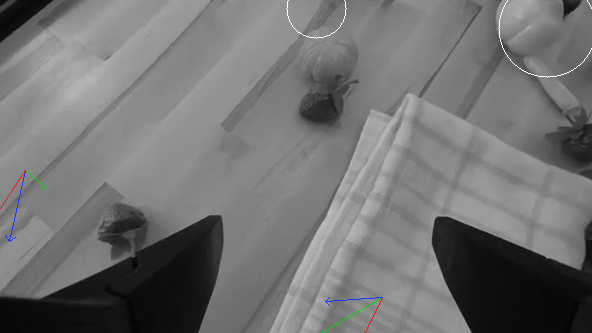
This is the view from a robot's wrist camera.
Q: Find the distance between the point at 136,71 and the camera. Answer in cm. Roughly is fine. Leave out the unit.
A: 31
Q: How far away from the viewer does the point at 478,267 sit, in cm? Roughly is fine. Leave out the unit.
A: 8
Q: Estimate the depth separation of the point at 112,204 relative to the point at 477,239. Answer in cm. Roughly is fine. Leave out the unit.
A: 18
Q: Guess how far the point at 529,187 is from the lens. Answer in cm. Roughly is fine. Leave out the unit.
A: 24
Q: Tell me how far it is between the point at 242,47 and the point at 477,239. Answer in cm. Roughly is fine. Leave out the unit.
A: 29
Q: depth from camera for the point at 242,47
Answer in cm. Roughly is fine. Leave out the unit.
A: 32
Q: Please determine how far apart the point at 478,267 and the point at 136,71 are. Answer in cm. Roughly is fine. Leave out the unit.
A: 32
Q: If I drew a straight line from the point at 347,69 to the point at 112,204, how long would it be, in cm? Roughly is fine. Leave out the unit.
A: 23
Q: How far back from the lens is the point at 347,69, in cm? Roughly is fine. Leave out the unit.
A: 28
